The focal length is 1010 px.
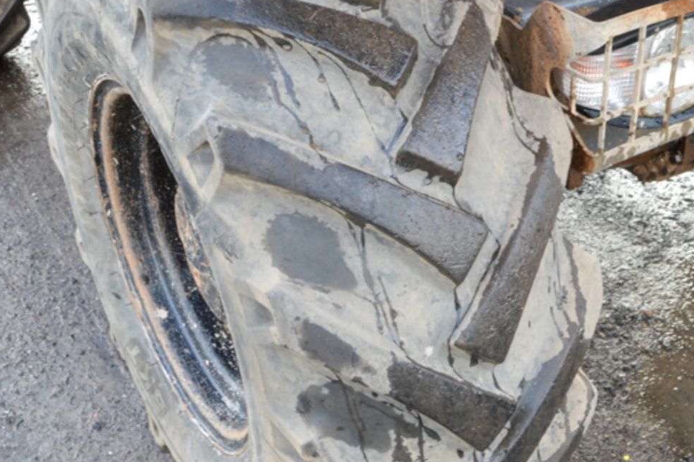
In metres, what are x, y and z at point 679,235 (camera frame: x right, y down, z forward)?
(1.01, 0.01, 3.05)

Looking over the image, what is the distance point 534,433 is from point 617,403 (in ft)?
3.47

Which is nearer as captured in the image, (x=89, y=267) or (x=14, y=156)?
(x=89, y=267)

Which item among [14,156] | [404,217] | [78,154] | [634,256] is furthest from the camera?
[14,156]

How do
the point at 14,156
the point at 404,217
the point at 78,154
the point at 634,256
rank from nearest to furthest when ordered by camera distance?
the point at 404,217
the point at 78,154
the point at 634,256
the point at 14,156

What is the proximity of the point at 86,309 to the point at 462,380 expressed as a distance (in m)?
1.81

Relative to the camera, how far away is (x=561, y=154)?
1550mm

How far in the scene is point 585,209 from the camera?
319cm

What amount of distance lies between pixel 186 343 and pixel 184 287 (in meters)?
0.13

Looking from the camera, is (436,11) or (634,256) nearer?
(436,11)

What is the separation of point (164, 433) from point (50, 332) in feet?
2.80

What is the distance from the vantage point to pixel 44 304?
118 inches

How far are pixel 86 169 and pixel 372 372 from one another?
1008 mm

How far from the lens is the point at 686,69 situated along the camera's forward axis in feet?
5.67

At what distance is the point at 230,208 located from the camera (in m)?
1.40

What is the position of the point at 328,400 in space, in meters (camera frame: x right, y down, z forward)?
(-0.03, 0.24, 1.45)

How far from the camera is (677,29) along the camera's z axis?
1.61 metres

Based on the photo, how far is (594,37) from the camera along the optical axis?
155cm

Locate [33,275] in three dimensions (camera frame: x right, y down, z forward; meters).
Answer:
(-0.94, 0.14, 3.10)

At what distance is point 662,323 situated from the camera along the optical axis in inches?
108

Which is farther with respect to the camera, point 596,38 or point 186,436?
point 186,436

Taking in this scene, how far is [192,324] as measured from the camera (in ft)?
7.44

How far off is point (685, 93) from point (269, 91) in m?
0.76
